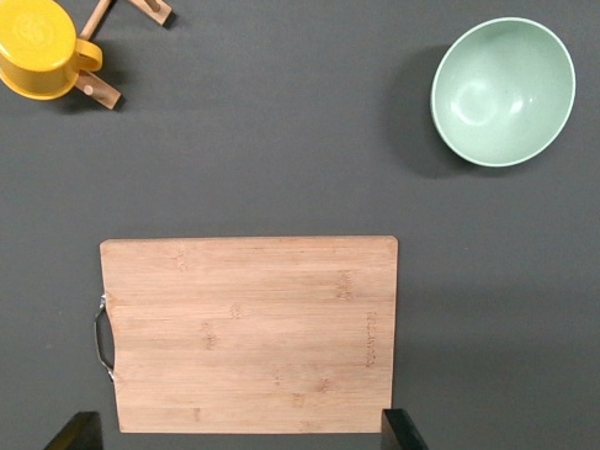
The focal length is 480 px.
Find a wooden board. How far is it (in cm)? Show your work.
Pixel: (247, 335)
Opposite edges: (113, 334), (393, 334)
Size in pixels = 393 − 113 = 280 px
Physical size ≈ 32.6 cm
Distance from the camera = focal length × physical size / size in pixels = 480 × 32.6 / 280 = 55.9 cm
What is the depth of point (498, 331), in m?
0.559
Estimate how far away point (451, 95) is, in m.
0.489
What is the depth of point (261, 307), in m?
0.547
